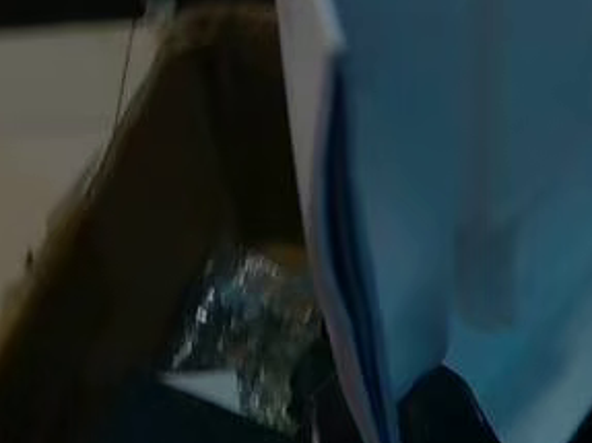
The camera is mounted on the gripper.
camera depth of the spot at pixel (258, 83) (cm) ... 41.0
the spot at pixel (153, 87) depth from viewpoint (cm) ... 38.0
depth of the spot at pixel (77, 194) (cm) ... 34.8
